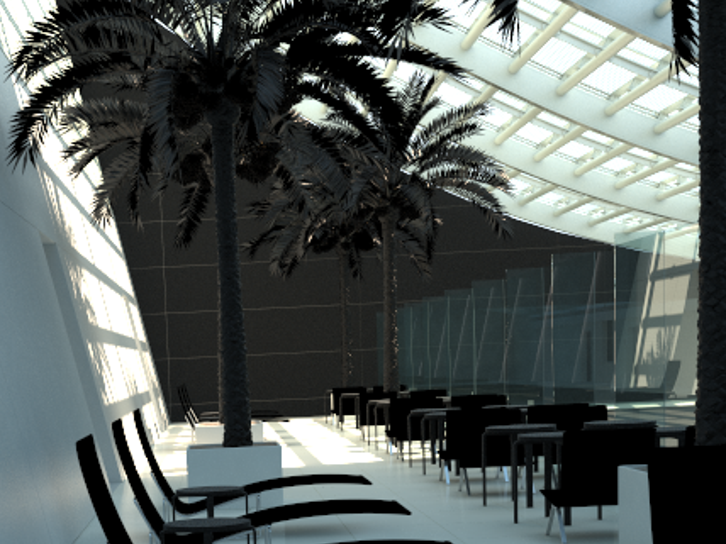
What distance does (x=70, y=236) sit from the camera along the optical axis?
74.1ft

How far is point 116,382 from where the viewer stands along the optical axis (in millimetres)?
23691

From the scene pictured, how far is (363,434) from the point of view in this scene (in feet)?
89.4

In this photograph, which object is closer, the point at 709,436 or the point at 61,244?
the point at 709,436

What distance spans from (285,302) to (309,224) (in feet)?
35.4

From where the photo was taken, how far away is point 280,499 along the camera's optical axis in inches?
606

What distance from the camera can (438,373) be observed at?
2991 cm

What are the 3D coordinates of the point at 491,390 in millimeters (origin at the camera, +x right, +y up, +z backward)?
(2044, -1911, -24245)

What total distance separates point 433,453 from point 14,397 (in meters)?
10.0

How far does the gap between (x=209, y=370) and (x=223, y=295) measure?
80.8 ft

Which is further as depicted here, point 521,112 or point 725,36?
point 521,112

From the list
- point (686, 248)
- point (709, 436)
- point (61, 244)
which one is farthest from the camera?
point (61, 244)

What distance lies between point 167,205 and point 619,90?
1559 centimetres

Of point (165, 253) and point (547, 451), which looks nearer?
point (547, 451)

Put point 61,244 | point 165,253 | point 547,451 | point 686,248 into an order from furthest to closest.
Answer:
point 165,253 > point 61,244 > point 686,248 > point 547,451

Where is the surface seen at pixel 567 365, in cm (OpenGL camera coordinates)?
(247, -116, -1861)

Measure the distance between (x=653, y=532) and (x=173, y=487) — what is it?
1024cm

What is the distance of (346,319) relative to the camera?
124ft

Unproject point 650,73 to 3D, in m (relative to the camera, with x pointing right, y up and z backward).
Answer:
(4.57, 3.07, -25.91)

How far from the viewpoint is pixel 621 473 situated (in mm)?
10880

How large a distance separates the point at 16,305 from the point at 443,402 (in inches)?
475

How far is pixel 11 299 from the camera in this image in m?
13.3

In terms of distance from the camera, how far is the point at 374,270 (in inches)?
1615
